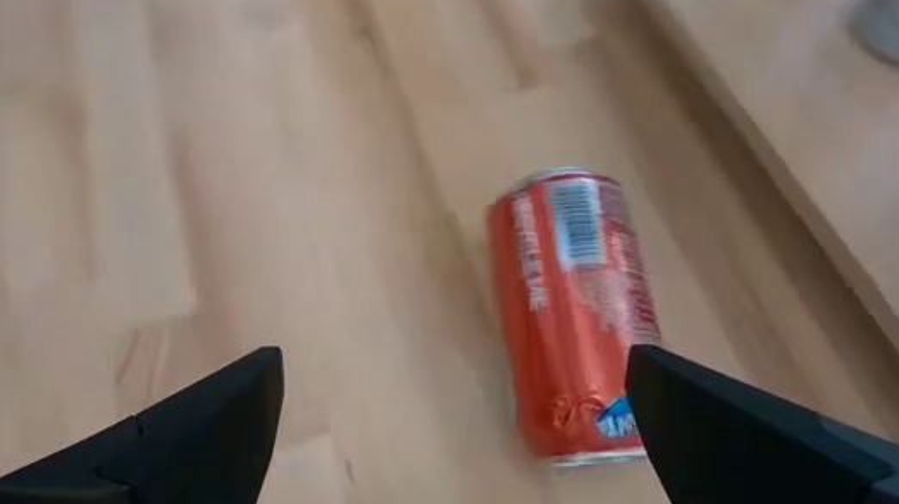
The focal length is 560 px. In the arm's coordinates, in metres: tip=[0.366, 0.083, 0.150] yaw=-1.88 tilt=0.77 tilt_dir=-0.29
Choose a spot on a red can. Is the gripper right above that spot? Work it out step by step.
Red can: at (576, 307)
Going straight down, the gripper lands at: (440, 452)
Offset right in the picture ≈ 0.052 m
Offset up in the picture ≈ 0.049 m
Picture right, in the arm's axes = (cos(yaw), sin(yaw)) = (cos(-1.88), sin(-1.88)) = (-0.304, -0.953)
Picture up, in the arm's axes = (-sin(yaw), cos(yaw)) = (0.953, -0.304)
Move = offset right × picture right + offset up × picture up = 0.052 × (-0.304, -0.953) + 0.049 × (0.953, -0.304) = (0.031, -0.064) m
Target = tip + move = (0.366, 0.083) + (0.031, -0.064) = (0.397, 0.019) m
Distance to move = √(0.031² + (-0.064)²) = 0.071 m
Lined up (within 0.02 m)? 0.071 ≥ 0.02, so no
